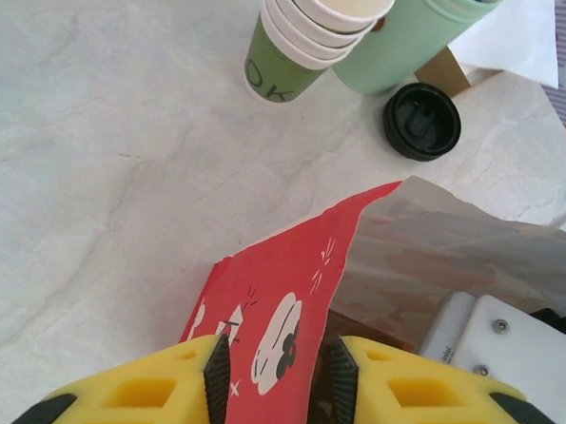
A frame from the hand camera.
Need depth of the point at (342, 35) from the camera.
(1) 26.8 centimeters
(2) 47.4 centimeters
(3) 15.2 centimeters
1
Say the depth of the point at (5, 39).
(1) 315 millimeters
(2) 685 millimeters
1
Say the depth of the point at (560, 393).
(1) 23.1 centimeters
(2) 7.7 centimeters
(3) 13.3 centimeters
3
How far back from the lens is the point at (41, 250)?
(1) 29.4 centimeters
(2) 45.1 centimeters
1
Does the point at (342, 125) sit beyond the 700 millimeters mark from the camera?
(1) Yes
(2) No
2
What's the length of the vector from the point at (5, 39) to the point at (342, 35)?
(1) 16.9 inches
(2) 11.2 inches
2
